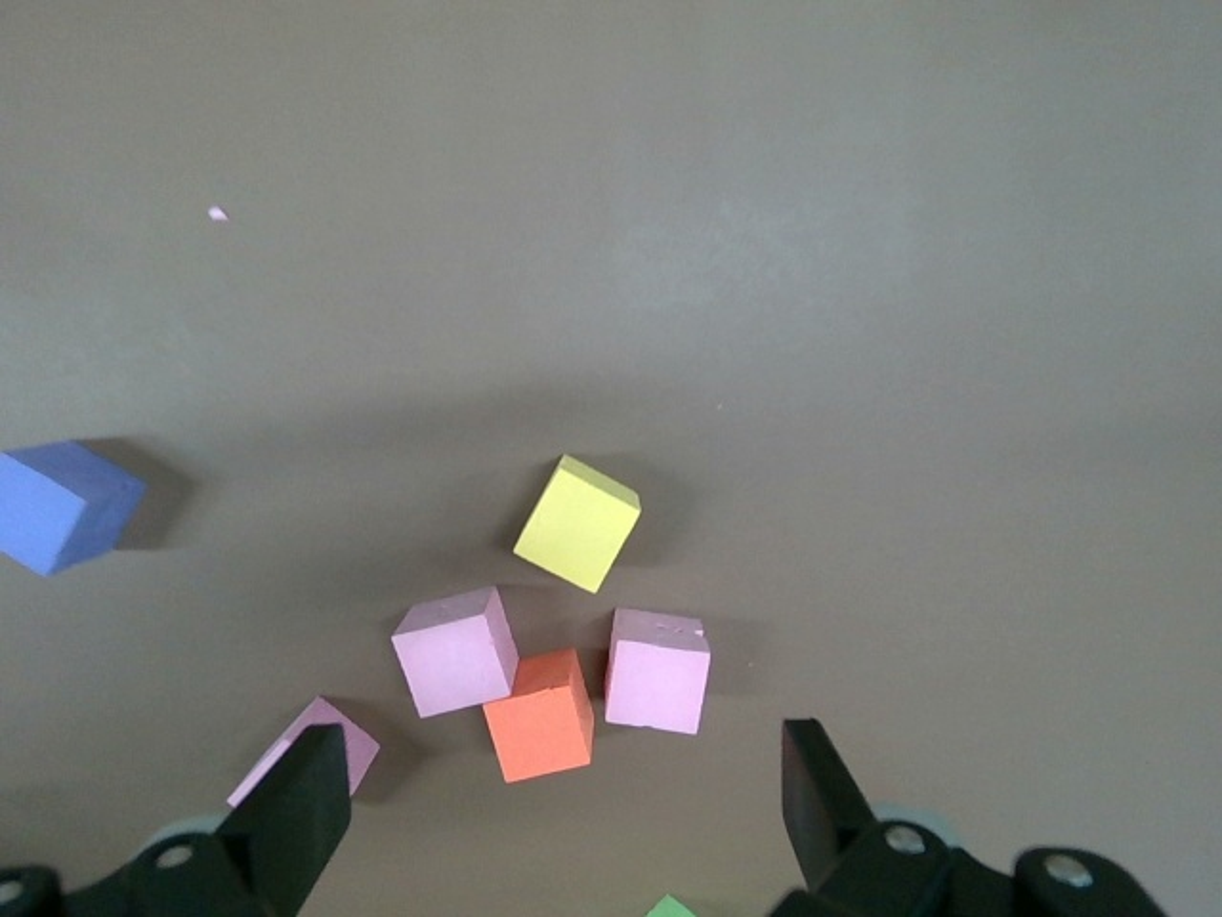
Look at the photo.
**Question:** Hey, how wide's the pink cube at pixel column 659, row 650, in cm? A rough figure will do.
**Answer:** approx. 6 centimeters

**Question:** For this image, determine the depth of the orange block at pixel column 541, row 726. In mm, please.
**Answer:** approx. 485 millimeters

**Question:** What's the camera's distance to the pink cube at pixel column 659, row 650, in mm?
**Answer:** approx. 477 millimeters

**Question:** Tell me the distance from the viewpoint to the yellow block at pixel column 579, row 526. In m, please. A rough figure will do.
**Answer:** approx. 0.46 meters

